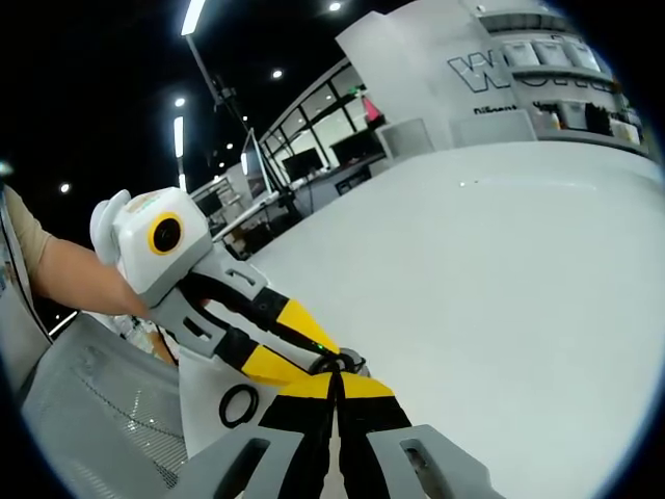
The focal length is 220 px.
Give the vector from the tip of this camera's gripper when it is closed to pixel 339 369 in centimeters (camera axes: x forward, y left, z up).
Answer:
(0.3, 0.1, -0.5)

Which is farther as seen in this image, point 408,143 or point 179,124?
point 179,124

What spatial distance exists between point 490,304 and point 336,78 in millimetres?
3773

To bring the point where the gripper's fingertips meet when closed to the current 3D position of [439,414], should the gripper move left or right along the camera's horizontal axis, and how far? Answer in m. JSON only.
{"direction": "right", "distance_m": 0.054}

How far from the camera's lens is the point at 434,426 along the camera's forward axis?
86 mm

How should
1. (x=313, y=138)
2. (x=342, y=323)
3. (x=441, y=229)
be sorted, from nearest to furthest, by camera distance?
(x=342, y=323) → (x=441, y=229) → (x=313, y=138)

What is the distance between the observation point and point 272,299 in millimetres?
145

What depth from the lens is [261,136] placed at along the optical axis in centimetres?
379.6

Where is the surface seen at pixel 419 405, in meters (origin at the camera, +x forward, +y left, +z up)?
(0.102, -0.049, -0.082)

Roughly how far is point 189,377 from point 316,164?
263.1 centimetres

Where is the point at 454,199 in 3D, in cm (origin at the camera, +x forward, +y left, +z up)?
(32.7, -20.6, 11.2)

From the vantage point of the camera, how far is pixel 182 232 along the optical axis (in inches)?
4.62

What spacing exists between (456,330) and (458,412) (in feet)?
0.203

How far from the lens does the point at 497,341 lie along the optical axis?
0.356ft

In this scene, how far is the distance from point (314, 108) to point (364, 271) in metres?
3.941

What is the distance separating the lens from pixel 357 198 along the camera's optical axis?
0.620 metres

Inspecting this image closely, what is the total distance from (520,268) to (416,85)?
2.388 m

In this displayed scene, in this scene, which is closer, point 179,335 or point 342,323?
point 179,335

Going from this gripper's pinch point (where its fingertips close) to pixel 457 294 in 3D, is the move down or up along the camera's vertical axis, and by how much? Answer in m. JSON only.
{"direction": "up", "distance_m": 0.037}

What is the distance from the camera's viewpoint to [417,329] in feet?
0.503

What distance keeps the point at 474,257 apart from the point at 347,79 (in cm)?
359.5

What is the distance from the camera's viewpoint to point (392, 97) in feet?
5.809

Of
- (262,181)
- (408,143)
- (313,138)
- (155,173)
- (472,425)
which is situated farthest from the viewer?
(313,138)

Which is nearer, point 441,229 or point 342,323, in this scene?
point 342,323

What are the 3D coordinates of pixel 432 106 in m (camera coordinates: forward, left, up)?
(1.635, -0.985, 1.591)

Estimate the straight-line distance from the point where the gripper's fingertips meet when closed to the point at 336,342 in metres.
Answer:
0.054

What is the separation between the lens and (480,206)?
0.266 m
